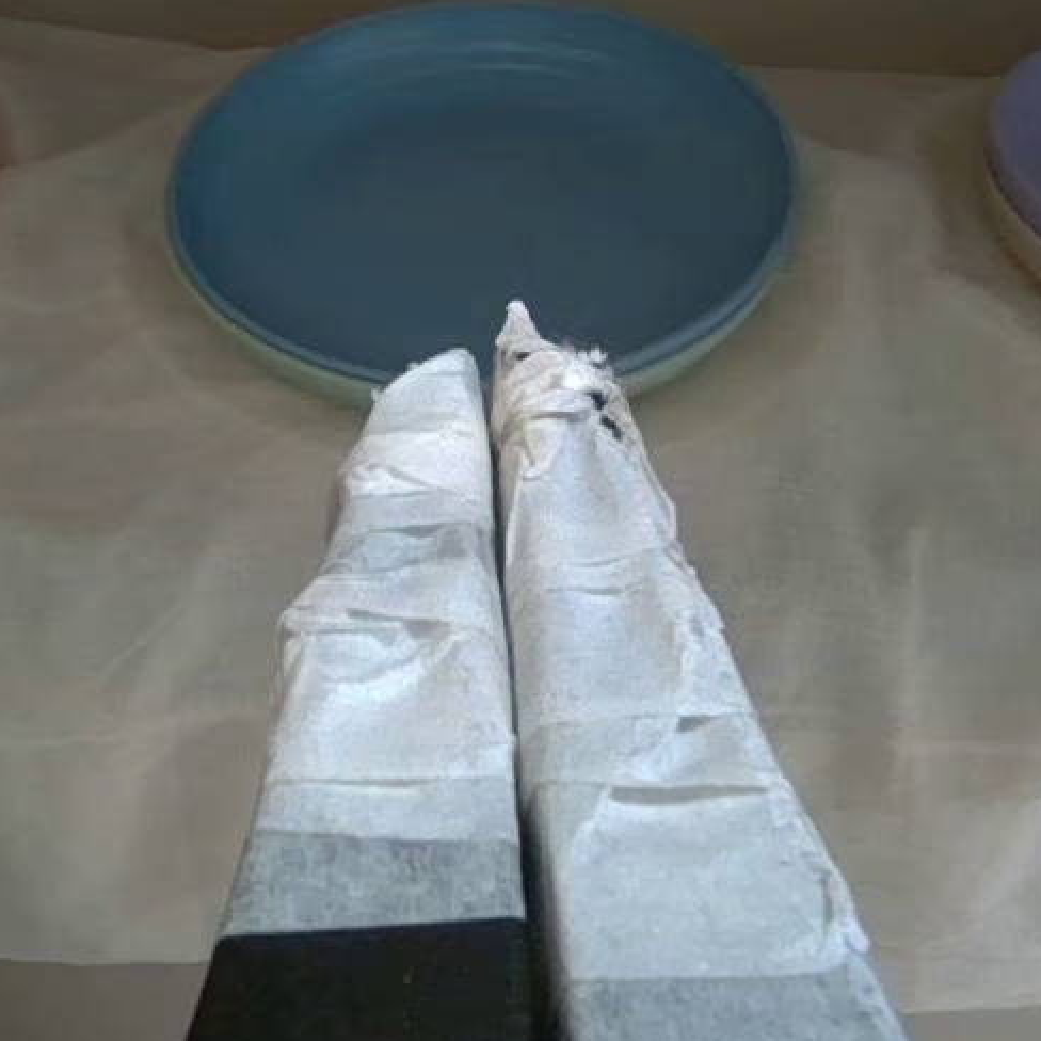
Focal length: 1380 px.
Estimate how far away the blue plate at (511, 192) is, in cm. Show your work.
Actual span ≈ 18.3 cm
Opposite edges: (169, 197), (794, 188)
Apparent span = √((794 − 169)² + (197 − 188)²) = 625 px
Distance from the camera = focal length × actual span / apparent span = 1380 × 18.3 / 625 = 40.4 cm
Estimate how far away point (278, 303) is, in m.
0.389
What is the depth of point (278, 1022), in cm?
7.0
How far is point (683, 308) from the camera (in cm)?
37.3
